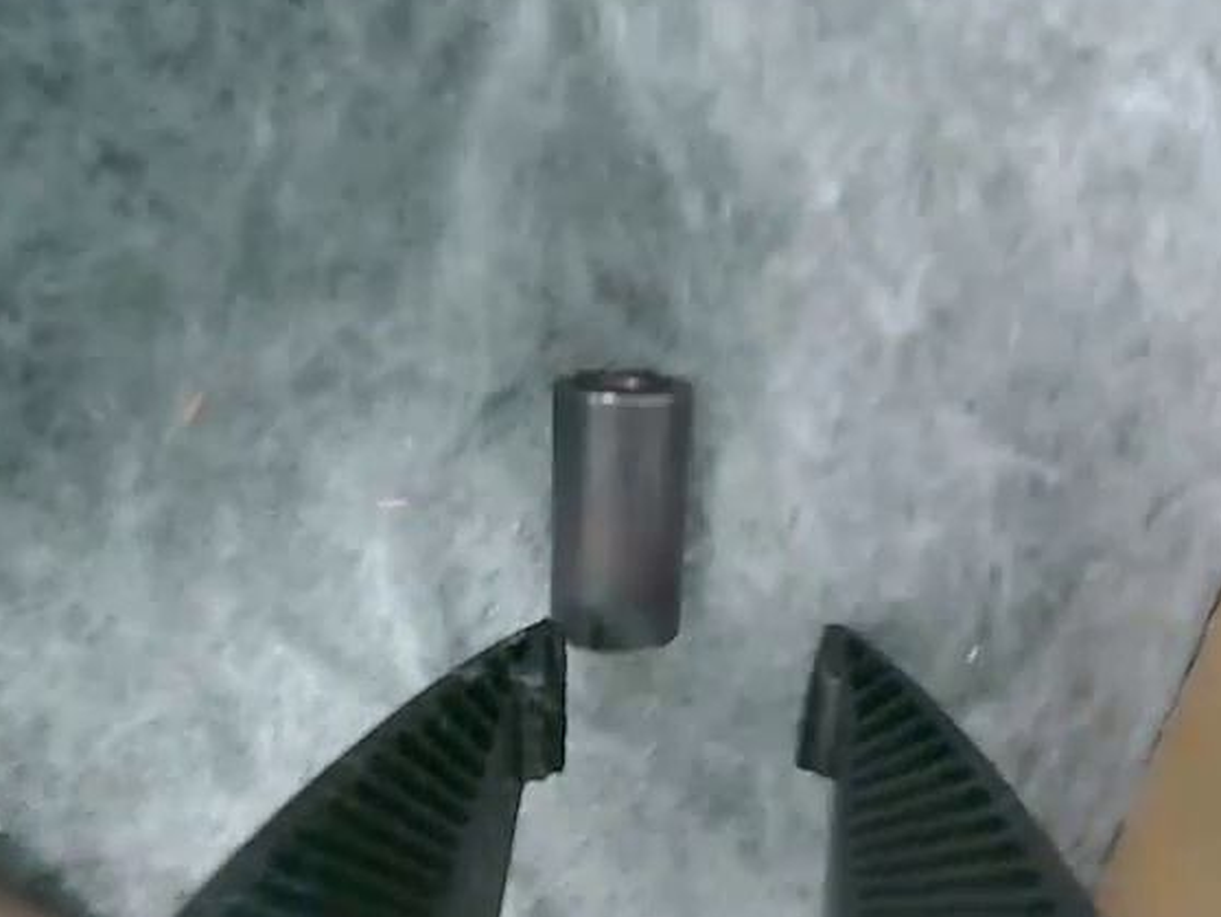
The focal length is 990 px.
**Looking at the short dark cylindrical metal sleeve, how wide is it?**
1.9 cm

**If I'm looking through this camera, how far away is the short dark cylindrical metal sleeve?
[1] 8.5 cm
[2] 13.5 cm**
[2] 13.5 cm

